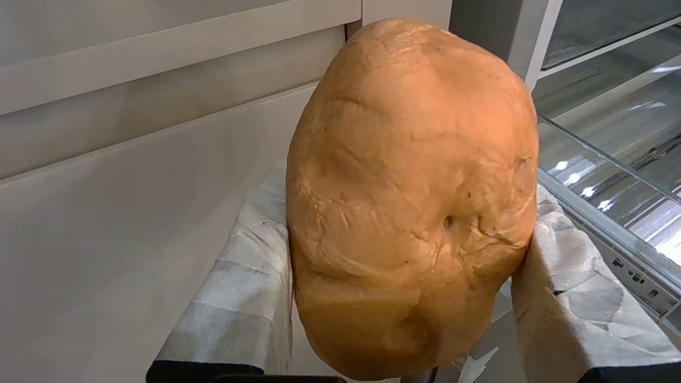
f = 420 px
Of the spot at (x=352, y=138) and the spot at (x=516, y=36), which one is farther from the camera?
the spot at (x=516, y=36)
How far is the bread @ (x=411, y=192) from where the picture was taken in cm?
10.1 cm
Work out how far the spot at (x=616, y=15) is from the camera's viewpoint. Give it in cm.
41.2 cm
